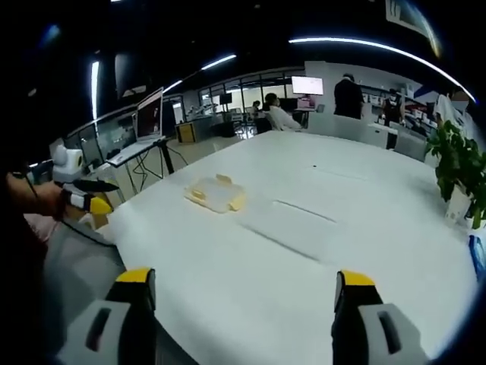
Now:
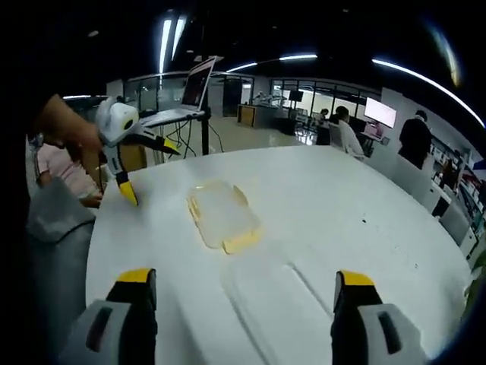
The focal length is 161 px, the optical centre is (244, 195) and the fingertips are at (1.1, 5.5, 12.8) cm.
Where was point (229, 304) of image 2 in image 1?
[253, 233]
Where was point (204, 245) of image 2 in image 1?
[215, 213]
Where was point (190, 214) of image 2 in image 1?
[195, 203]
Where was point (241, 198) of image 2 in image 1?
[224, 181]
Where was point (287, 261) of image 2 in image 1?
[273, 200]
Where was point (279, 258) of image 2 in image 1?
[268, 200]
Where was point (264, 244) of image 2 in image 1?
[254, 197]
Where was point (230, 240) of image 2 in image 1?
[233, 201]
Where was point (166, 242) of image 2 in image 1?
[189, 224]
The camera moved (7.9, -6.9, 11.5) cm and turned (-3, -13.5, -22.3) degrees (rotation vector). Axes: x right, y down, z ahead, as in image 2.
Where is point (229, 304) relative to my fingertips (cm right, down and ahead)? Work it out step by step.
Match in image 1: (253, 233)
Lens distortion: too large to triangulate
Depth ~ 17.0 cm
Right of the camera ~ -1.9 cm
Down from the camera ~ 13.9 cm
From the fingertips = (right, down, depth) - fingertips = (-1.9, 13.9, 17.0) - (1.1, 5.5, 12.8) = (-3.0, 8.4, 4.2) cm
Would the fingertips close on that exact spot? no
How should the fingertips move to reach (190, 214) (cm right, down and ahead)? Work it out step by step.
Match in image 1: (195, 203)
Lens distortion: small
With the camera's turn undone = (195, 203) rotated by (3, 13.5, 22.3) degrees = (236, 183)
Shift in x = 236 - 190 = 46 px
Pixels from centre = 236 - 244 = -8 px
Depth = (focal length * move right - pixels from centre * move ahead) / shift = (161 * 7.9 - (-8) * 11.5) / 46 = (1271.9 - (-92)) / 46 = 1363.9 / 46 = 29.7 cm
Right of the camera ~ -10.3 cm
Down from the camera ~ 3.8 cm
From the fingertips = (right, down, depth) - fingertips = (-10.3, 3.8, 29.7) - (1.1, 5.5, 12.8) = (-11.4, -1.7, 16.9) cm
Would the fingertips close on that exact spot? no
